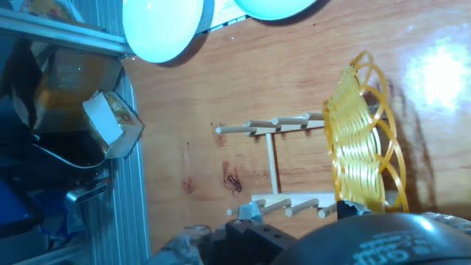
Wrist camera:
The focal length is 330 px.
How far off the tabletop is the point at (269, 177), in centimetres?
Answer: about 0.0 centimeters
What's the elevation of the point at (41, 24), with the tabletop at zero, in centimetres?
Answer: about 18.7 centimeters
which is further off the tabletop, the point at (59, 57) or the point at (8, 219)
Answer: the point at (8, 219)
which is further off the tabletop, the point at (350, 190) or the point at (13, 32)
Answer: the point at (13, 32)
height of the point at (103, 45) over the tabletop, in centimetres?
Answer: about 7.8 centimeters
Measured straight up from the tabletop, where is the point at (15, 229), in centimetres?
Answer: about 21.5 centimeters
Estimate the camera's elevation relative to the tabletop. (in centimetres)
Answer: about 46.5 centimeters
